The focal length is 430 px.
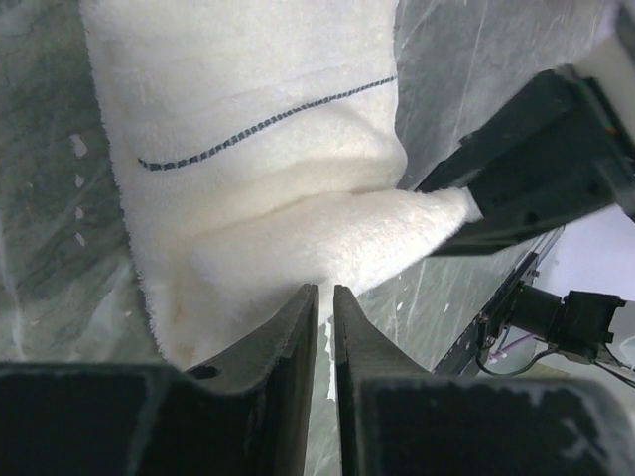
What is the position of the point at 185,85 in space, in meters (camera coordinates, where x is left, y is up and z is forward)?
(0.044, 0.051, 0.145)

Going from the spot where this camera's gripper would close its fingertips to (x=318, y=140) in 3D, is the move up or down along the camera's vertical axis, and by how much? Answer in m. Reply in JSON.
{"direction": "up", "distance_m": 0.061}

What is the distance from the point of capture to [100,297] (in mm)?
156

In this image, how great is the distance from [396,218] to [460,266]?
0.259 meters

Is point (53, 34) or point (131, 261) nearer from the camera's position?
point (53, 34)

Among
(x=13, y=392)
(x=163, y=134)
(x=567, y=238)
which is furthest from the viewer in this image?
(x=567, y=238)

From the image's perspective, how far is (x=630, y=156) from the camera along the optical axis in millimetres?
189

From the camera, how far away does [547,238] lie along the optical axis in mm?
698

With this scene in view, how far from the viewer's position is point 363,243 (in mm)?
175

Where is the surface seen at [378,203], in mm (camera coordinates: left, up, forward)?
(-28, 16, 197)

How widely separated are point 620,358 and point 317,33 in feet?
1.689

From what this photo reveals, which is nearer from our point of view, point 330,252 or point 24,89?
point 24,89

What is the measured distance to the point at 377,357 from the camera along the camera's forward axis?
0.272 ft

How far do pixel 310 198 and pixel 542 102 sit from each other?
121 mm

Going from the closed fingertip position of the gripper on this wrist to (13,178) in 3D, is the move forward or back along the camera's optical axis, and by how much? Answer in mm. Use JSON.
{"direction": "back", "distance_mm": 23}

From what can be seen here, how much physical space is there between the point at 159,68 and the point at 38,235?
64 mm

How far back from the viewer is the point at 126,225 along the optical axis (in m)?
0.155

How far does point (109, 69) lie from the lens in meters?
0.131

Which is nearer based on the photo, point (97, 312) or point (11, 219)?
point (11, 219)

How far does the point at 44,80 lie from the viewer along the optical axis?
0.408 ft

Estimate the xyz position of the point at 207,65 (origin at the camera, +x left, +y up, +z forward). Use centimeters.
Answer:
(3.7, 5.8, 14.8)

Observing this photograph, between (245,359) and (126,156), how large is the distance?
9.2 cm

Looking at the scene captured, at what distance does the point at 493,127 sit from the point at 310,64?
10.5 cm

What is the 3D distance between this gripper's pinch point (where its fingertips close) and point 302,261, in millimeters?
15

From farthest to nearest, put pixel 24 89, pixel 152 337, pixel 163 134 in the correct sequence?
pixel 152 337 > pixel 163 134 > pixel 24 89

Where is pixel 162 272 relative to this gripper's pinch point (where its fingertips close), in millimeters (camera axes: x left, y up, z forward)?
(59, 6, 11)

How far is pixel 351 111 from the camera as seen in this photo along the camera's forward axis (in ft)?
0.654
